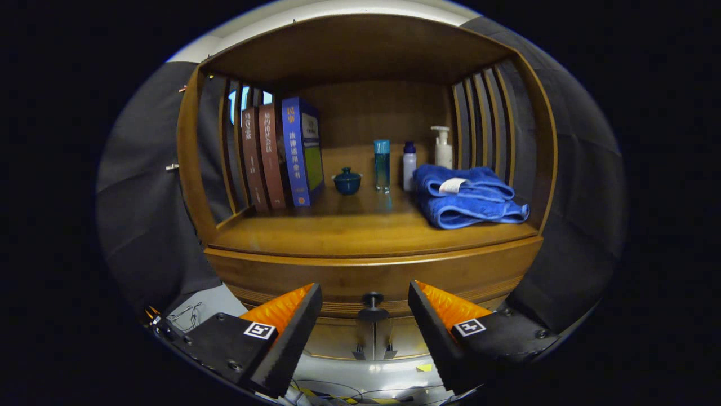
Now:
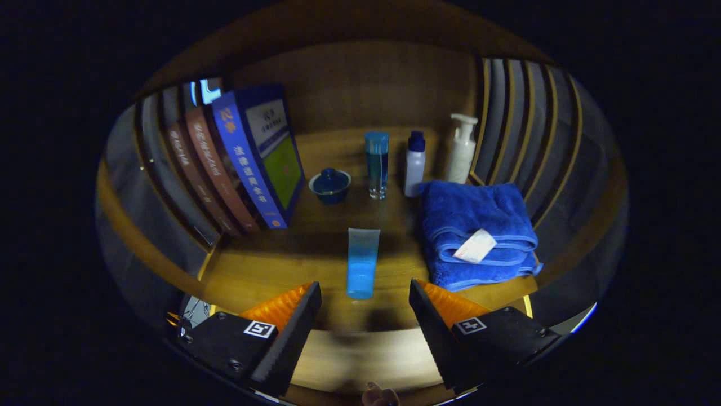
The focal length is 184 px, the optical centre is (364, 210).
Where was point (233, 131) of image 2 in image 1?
[292, 122]
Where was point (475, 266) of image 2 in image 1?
[460, 198]
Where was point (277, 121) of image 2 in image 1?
[314, 131]
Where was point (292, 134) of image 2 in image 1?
[320, 147]
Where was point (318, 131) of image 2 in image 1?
[340, 146]
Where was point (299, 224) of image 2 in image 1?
[321, 203]
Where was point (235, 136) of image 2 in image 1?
[292, 125]
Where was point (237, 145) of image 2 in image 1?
[292, 131]
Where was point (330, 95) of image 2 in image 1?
[350, 121]
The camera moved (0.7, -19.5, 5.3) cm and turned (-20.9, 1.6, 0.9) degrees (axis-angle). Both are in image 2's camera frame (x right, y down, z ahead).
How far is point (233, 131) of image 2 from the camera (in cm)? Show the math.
Match in image 1: (292, 122)
Lens distortion: too large to triangulate
Depth ≈ 17.6 cm
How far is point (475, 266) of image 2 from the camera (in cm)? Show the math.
Match in image 1: (460, 198)
Lens distortion: too large to triangulate
Depth ≈ 18.8 cm
